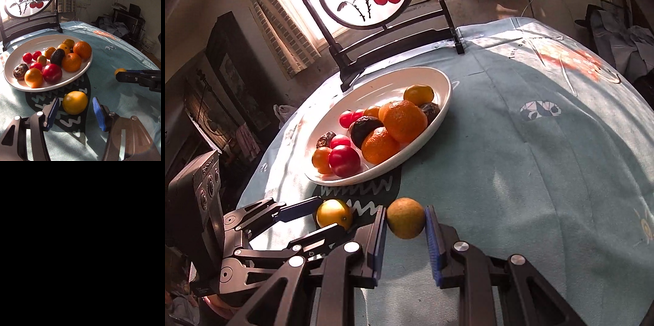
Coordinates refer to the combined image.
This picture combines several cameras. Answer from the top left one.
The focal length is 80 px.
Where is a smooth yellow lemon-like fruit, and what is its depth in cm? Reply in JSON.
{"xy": [74, 102], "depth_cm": 11.3}
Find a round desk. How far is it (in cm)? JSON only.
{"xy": [121, 57], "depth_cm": 24.8}
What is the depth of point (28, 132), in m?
0.097
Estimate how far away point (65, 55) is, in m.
0.175
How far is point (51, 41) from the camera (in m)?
0.279
